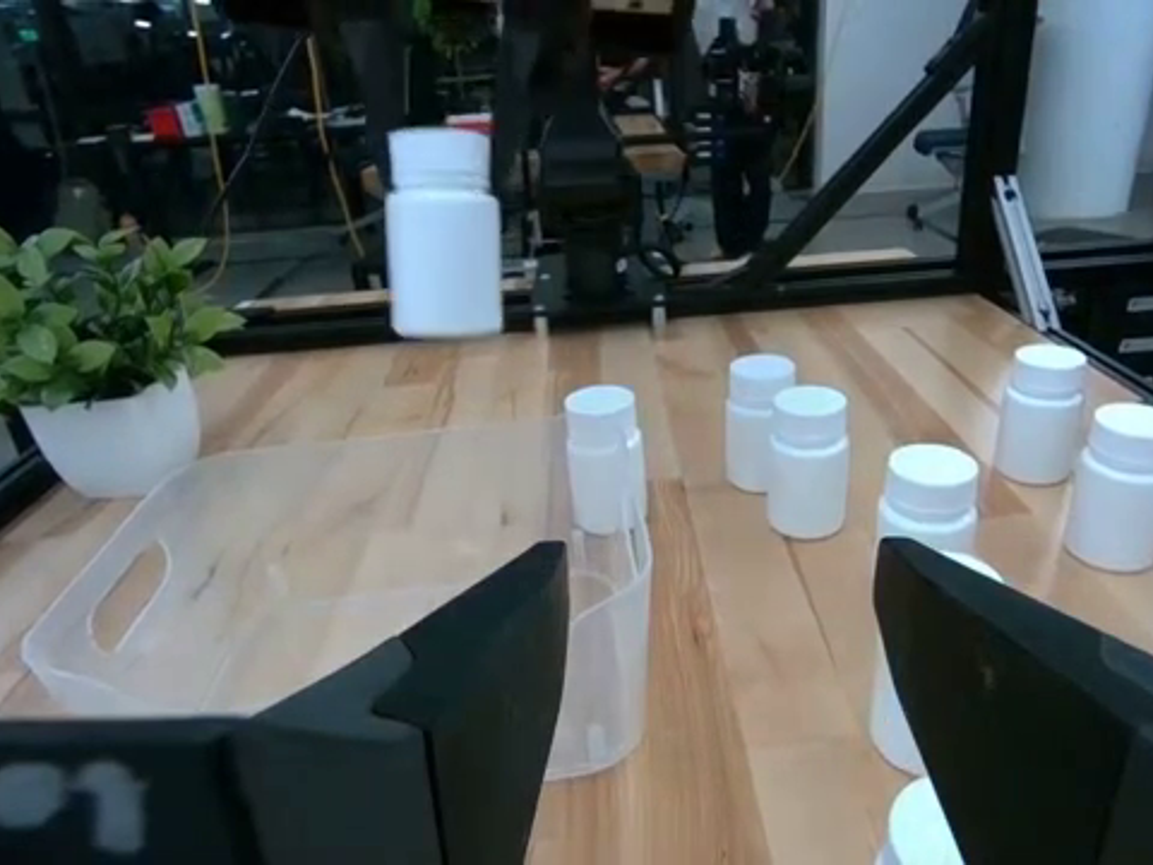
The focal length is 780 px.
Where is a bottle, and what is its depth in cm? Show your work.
Position in the image: (1125, 472)
Edge pixels: (1108, 570), (1140, 408)
Size in pixels = sqrt((1140 - 1108)^2 + (570 - 408)^2) = 165 px
True size ≈ 7.6 cm
Distance = focal length * true size / size in pixels = 780 * 7.6 / 165 = 35.9 cm
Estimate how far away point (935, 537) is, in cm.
31.4
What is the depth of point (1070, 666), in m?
0.066
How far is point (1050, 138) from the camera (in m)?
4.096
